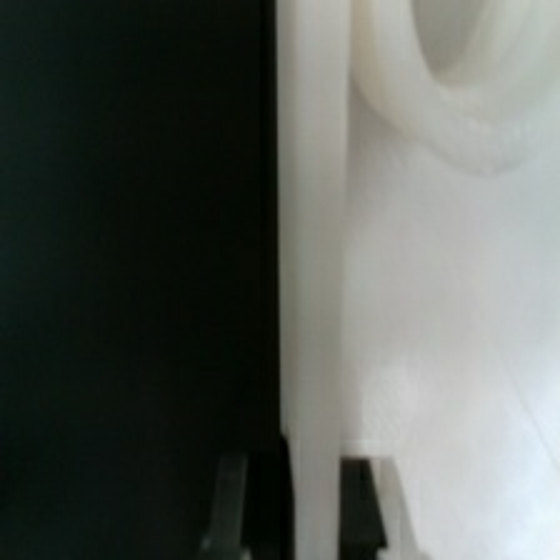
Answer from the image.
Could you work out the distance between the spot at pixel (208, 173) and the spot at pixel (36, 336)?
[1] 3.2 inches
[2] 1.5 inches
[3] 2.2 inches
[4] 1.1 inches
[3] 2.2 inches
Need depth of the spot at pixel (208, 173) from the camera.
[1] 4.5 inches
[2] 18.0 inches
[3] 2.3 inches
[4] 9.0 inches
[1] 4.5 inches
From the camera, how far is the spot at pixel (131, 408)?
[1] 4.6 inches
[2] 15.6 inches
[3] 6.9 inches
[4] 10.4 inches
[1] 4.6 inches
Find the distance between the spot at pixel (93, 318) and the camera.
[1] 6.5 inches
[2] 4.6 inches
[2] 4.6 inches
